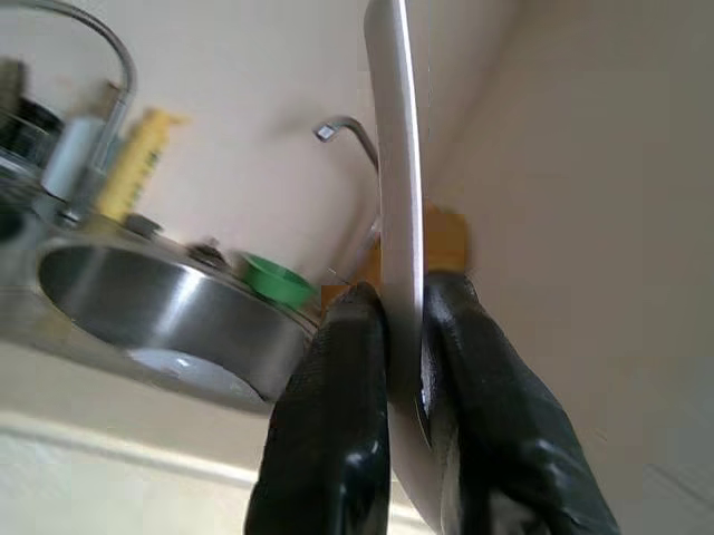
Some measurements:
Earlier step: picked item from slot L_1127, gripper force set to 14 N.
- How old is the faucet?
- Can't tell from the photo.
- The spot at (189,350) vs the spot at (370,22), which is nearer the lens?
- the spot at (370,22)
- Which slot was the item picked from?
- The item was picked from slot L_1127.
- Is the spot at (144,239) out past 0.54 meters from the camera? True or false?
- true
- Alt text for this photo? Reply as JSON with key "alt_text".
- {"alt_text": "A gripper with black fingers holds a flat metal object near a round steel sink, with a green bowl and a yellow item behind it."}
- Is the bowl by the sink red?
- No, the bowl by the sink is green.
